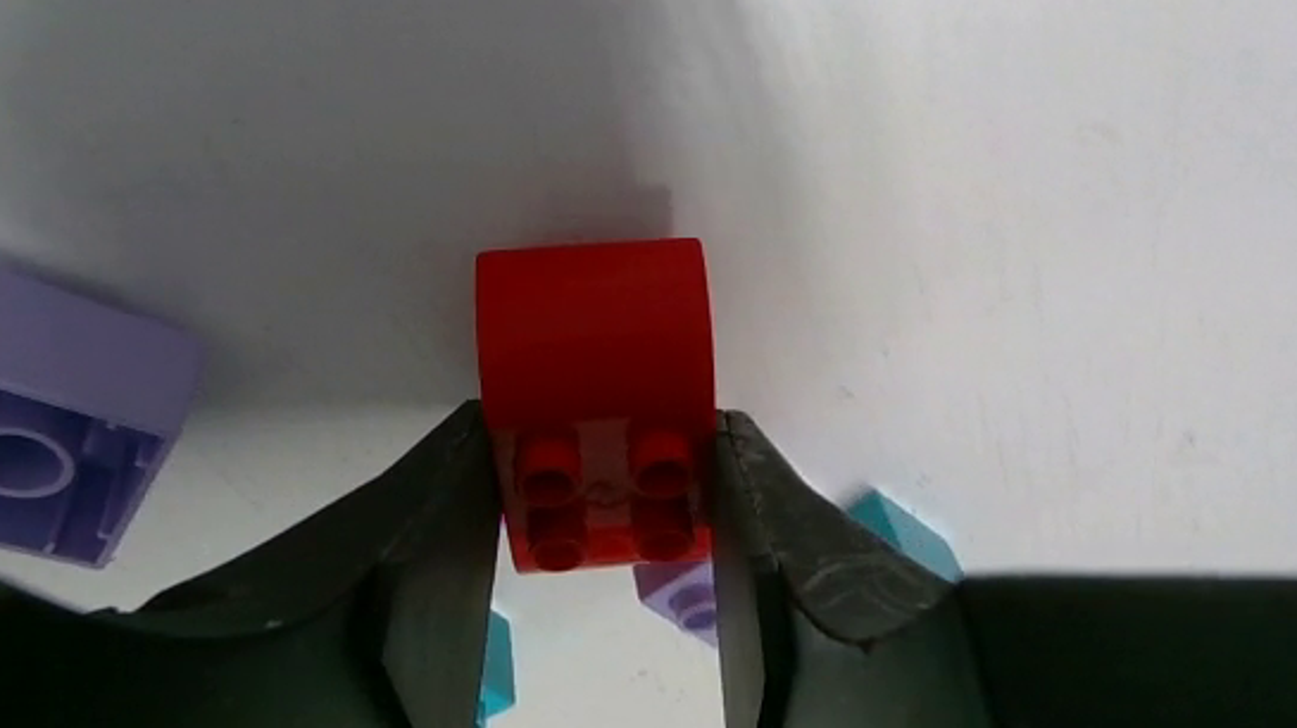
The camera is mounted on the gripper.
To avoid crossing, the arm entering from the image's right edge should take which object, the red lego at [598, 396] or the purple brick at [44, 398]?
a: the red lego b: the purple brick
a
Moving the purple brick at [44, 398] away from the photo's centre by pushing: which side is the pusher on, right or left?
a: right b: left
a
